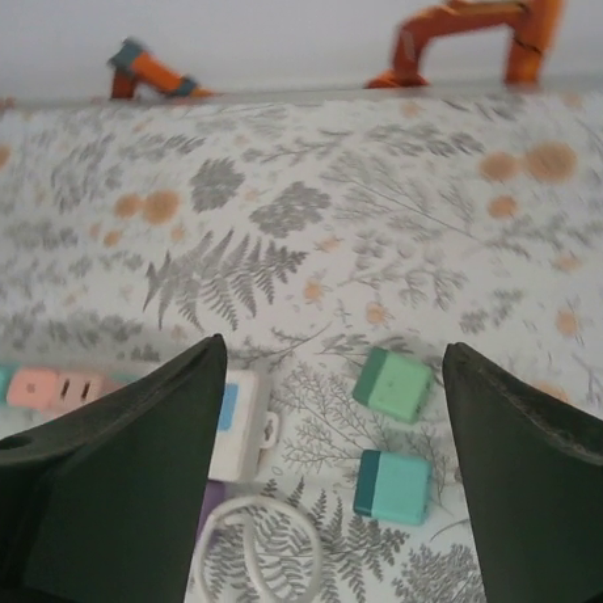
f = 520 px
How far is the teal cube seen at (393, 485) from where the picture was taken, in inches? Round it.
13 inches

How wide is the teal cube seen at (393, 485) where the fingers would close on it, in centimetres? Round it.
5 centimetres

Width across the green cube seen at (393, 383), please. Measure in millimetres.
47 millimetres

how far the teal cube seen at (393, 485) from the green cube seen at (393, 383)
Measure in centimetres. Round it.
7 centimetres

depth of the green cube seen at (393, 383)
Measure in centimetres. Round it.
35 centimetres

